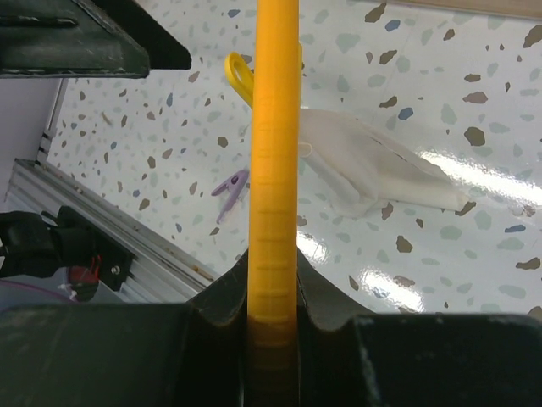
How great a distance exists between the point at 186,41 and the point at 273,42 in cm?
48.7

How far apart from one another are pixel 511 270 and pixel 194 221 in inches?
15.03

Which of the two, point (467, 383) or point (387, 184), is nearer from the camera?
point (467, 383)

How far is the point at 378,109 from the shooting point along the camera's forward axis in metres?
0.37

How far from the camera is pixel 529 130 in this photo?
0.31 meters

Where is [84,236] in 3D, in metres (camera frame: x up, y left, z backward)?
(-0.046, 0.316, -0.539)

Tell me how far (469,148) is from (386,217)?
0.346ft

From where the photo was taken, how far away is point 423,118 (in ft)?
1.14

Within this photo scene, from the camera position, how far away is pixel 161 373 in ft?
0.11

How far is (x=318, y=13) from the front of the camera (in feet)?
1.32

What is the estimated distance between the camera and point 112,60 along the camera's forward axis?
16.0 cm

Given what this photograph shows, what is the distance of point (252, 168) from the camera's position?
74mm

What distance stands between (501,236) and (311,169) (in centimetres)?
20.8

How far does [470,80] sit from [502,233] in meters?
0.15

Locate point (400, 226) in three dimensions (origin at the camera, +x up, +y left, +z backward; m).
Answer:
(-0.019, -0.131, -0.355)

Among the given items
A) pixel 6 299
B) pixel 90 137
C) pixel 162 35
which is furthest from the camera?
pixel 6 299

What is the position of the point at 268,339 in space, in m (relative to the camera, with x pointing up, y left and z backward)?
(-0.029, 0.002, -0.073)

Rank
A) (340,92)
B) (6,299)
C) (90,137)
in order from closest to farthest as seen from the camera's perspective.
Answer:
(340,92) → (90,137) → (6,299)

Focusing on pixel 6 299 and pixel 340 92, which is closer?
pixel 340 92

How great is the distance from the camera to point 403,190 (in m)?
0.35

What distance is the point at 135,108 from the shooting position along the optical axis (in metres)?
0.54

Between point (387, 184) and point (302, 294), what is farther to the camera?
point (387, 184)
